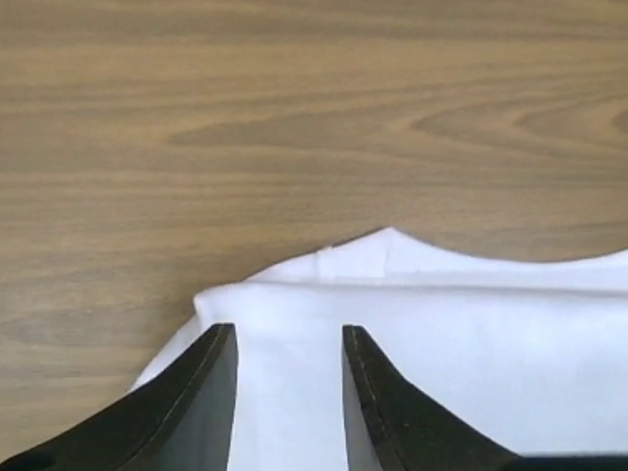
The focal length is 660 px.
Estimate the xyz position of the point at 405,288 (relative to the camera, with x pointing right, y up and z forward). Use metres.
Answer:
(0.036, -0.021, 0.259)

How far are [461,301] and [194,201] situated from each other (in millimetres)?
113

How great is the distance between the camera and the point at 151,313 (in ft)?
0.808

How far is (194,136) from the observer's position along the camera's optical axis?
255 millimetres

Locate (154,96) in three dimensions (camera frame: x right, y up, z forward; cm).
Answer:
(-6.1, 5.3, 25.3)

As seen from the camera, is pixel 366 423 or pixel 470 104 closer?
pixel 366 423

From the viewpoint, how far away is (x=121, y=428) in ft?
0.284

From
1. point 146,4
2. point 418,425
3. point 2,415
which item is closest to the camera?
point 418,425

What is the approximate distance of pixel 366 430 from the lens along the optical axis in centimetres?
8.8

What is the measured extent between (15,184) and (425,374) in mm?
170

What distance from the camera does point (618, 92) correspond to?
28.7 cm

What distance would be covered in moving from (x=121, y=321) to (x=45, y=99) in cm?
8.8

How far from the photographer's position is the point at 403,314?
25.6 centimetres

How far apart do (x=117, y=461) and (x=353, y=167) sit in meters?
0.201

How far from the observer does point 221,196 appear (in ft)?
0.834

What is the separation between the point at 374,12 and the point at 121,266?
0.144 m

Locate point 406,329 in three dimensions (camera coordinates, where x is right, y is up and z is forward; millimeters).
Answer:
(36, -37, 255)

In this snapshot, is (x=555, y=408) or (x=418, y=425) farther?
(x=555, y=408)

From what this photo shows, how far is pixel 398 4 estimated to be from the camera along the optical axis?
27.3 centimetres

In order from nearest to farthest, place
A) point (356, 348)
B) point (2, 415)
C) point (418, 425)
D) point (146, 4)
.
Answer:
point (418, 425), point (356, 348), point (2, 415), point (146, 4)

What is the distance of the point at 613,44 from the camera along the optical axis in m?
0.288

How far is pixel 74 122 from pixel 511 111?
0.177 metres

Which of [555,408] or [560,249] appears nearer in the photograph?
[555,408]
